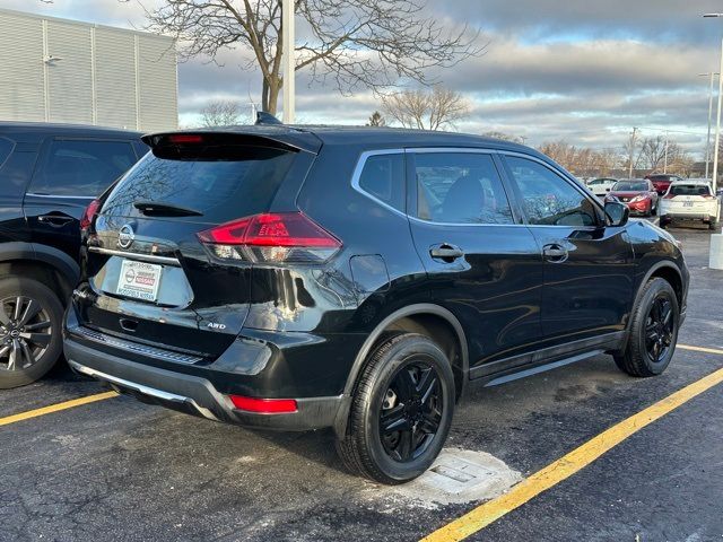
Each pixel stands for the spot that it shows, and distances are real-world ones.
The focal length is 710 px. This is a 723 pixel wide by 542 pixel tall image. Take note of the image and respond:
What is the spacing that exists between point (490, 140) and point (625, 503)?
7.35 ft

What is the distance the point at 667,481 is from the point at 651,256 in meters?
2.16

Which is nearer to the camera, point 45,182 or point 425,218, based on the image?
point 425,218

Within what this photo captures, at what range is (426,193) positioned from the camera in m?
3.78

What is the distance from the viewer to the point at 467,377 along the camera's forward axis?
3949 mm

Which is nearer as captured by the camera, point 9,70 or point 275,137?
point 275,137

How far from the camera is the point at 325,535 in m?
3.10

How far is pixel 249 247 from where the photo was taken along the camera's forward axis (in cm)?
308

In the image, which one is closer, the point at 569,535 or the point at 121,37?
the point at 569,535

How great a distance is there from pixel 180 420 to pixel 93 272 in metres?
1.21

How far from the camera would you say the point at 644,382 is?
5543 mm

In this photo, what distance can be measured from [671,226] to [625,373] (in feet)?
69.4

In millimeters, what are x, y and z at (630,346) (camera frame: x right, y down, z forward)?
(2033, 567, 5352)

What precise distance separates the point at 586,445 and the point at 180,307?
2.52m

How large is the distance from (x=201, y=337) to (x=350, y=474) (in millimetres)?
1166

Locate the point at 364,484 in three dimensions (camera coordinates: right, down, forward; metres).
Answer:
(0.01, 1.09, 3.62)

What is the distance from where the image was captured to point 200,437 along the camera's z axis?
4215mm

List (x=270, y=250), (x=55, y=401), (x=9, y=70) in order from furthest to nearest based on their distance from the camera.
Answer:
(x=9, y=70)
(x=55, y=401)
(x=270, y=250)

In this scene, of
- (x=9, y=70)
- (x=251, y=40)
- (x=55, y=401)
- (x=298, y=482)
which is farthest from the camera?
(x=9, y=70)

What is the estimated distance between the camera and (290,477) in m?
3.71

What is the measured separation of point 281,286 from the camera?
3064 millimetres

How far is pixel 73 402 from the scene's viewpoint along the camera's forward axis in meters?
4.83

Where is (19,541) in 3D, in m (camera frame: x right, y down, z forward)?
(-1.45, 1.15, 3.00)
